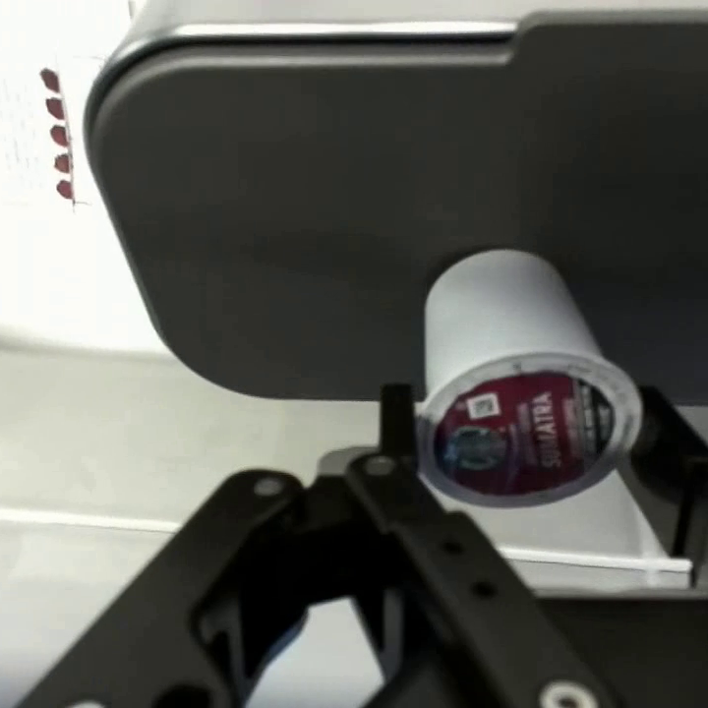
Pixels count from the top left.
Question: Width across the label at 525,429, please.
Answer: Looks like 3.9 cm.

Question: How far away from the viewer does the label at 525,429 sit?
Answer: Somewhere near 15.4 cm.

